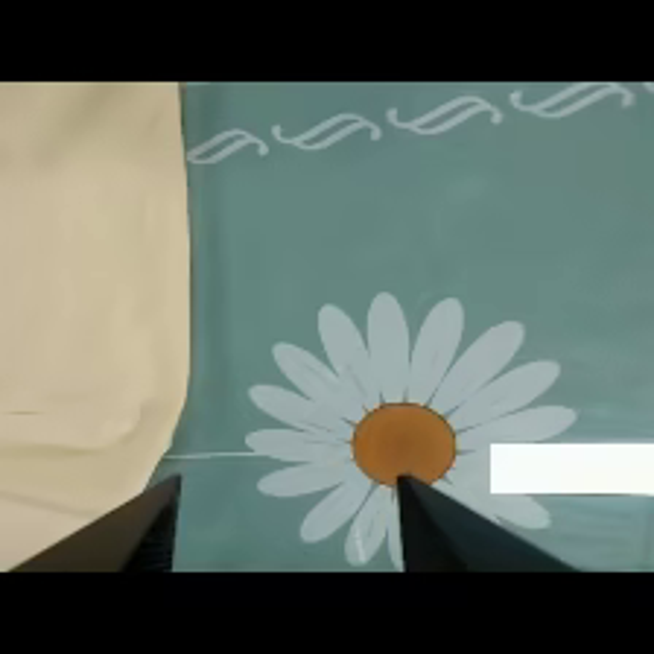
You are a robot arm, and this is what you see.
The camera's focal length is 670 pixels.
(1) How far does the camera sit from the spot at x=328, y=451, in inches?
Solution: I'd estimate 10.3 in.
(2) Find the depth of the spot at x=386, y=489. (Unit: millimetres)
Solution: It's roughly 266 mm from the lens.
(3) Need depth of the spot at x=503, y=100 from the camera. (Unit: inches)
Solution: It's roughly 7.9 in from the lens.
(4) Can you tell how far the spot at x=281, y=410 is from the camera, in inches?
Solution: About 10.1 in from the camera.
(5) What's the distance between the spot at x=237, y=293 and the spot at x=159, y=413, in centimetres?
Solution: It comes to 6.2 cm.
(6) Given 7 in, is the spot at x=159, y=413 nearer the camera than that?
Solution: No.
